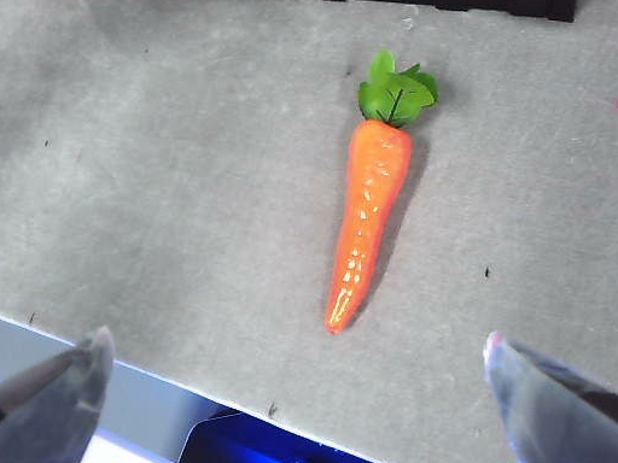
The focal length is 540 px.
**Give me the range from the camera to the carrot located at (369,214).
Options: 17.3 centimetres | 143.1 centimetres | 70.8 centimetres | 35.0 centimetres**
35.0 centimetres

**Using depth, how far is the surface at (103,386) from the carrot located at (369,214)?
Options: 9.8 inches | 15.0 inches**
9.8 inches

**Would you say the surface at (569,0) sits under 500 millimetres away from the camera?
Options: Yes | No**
Yes

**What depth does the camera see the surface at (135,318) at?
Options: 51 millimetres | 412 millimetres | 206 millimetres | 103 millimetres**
412 millimetres

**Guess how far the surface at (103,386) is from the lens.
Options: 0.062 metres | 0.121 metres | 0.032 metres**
0.121 metres

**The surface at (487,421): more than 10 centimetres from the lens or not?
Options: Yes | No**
Yes

